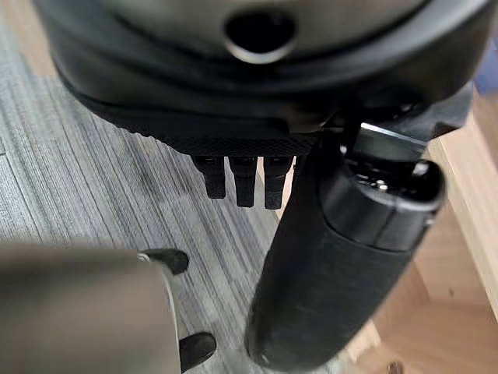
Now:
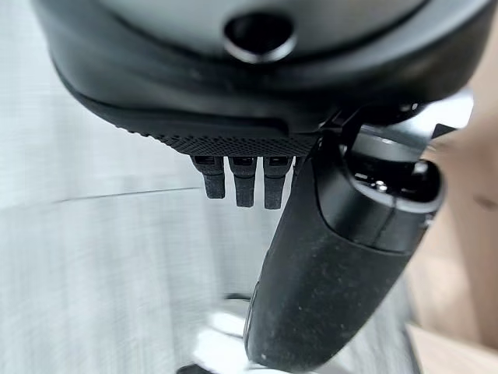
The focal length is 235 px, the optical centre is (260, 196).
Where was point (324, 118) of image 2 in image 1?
on the gripper
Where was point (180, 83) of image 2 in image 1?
on the gripper
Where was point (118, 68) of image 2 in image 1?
on the gripper
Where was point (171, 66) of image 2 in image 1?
on the gripper
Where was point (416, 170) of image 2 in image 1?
on the gripper
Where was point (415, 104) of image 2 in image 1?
on the gripper
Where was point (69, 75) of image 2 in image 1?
on the gripper
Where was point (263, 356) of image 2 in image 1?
on the gripper
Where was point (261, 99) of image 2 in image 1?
on the gripper
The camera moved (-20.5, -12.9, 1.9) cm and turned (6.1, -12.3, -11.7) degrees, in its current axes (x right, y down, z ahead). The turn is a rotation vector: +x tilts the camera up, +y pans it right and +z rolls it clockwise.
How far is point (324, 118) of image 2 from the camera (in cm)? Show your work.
Same point in image 1: it moves with the camera, so can't triangulate
Depth by eye ~ 5.8 cm
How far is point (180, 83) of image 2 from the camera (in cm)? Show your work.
Same point in image 1: it moves with the camera, so can't triangulate
Depth by eye ~ 5.1 cm
